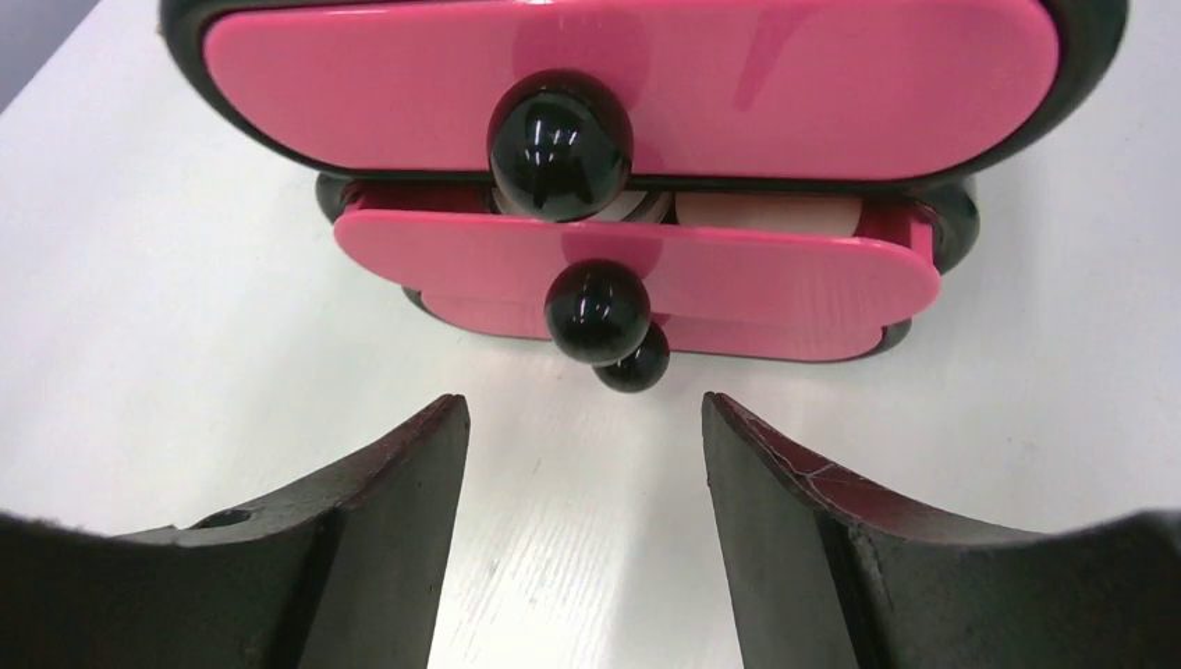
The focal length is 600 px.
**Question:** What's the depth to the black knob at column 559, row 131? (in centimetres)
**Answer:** 11.9

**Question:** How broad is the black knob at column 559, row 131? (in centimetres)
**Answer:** 3.0

